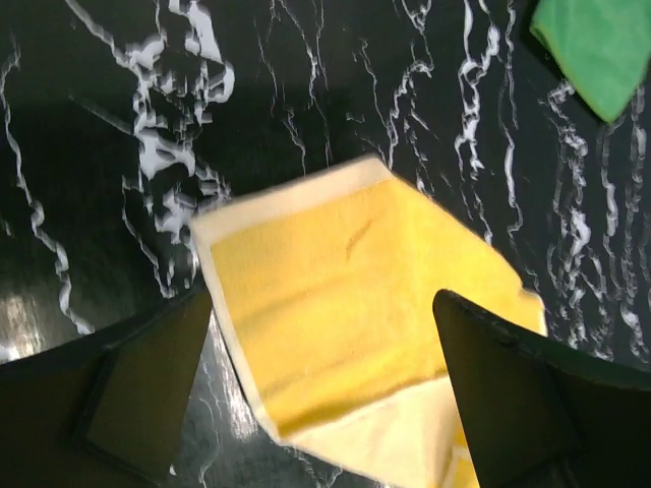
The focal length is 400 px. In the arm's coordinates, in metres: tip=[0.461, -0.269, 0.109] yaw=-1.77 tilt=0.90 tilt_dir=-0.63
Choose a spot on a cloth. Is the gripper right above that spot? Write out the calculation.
Cloth: at (323, 266)
Where the gripper would land: (248, 269)
Error right in the image ≈ 0.049 m
Error up in the image ≈ 0.001 m
Image right, in the arm's axes = (cos(yaw), sin(yaw)) = (cos(-1.77), sin(-1.77)) = (-0.198, -0.980)
Image up, in the arm's axes = (-sin(yaw), cos(yaw)) = (0.980, -0.198)
Move = error right × image right + error up × image up = 0.049 × (-0.198, -0.980) + 0.001 × (0.980, -0.198) = (-0.009, -0.048) m
New position = tip + move = (0.461, -0.269) + (-0.009, -0.048) = (0.452, -0.317) m
Length of the move = √((-0.009)² + (-0.048)²) = 0.049 m
Lined up (within 0.02 m)? 0.049 ≥ 0.02, so no
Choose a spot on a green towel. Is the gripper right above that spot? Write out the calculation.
Green towel: at (597, 40)
Where the gripper would land: (248, 269)
Error right in the image ≈ 0.309 m
Error up in the image ≈ 0.192 m
Image right, in the arm's axes = (cos(yaw), sin(yaw)) = (cos(-1.77), sin(-1.77)) = (-0.198, -0.980)
Image up, in the arm's axes = (-sin(yaw), cos(yaw)) = (0.980, -0.198)
Move = error right × image right + error up × image up = 0.309 × (-0.198, -0.980) + 0.192 × (0.980, -0.198) = (0.127, -0.341) m
New position = tip + move = (0.461, -0.269) + (0.127, -0.341) = (0.588, -0.610) m
Length of the move = √(0.127² + (-0.341)²) = 0.364 m
Lined up (within 0.02 m)? 0.364 ≥ 0.02, so no
